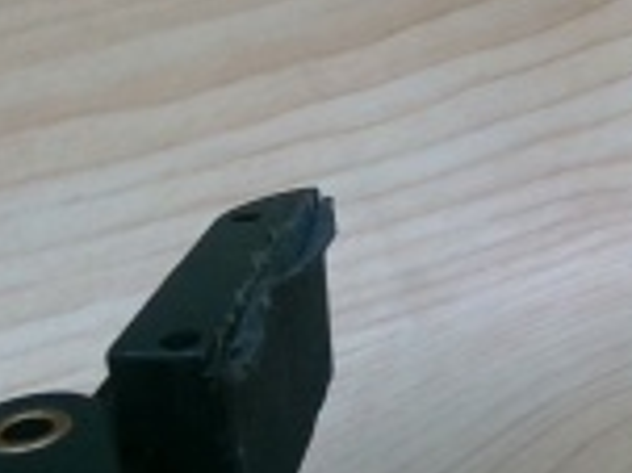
Along the camera's viewing axis, the point at <596, 244> is 17.0 cm out.
Of the two, the point at <85, 14> and the point at <629, 203>, the one nearest the camera is the point at <629, 203>.
The distance from the point at <600, 14> to the point at <85, 14> is 11.3 cm.
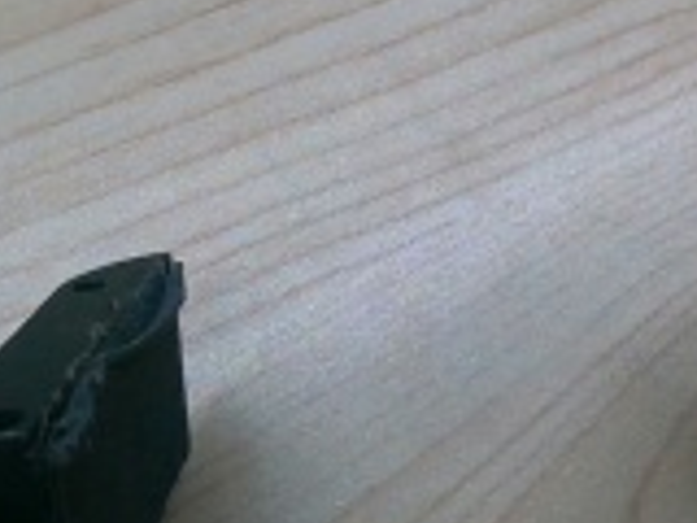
Along the camera's viewing axis, the point at <546, 28> is 13.6 cm out.
The distance from the point at <206, 315> to the point at <311, 132> is 3.0 cm.
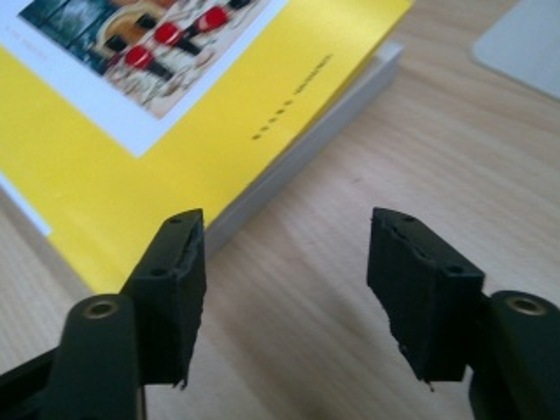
Along the camera's viewing axis, the point at <44, 83> is 15.0 cm out.
The distance from the point at <462, 153> to the point at <0, 252> is 17.6 cm.
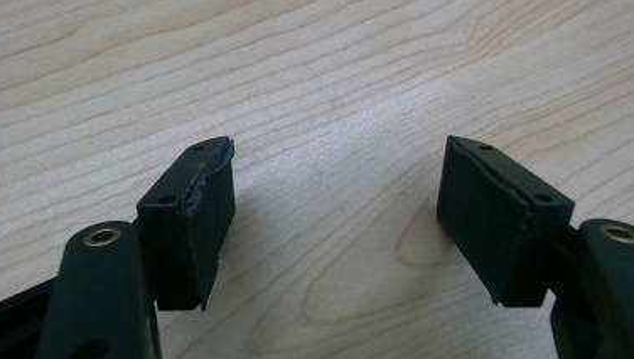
Along the camera's viewing axis, the point at <349, 27> is 13.9 cm out.
The distance from the point at <413, 149> to the point at <80, 123> is 10.9 cm.
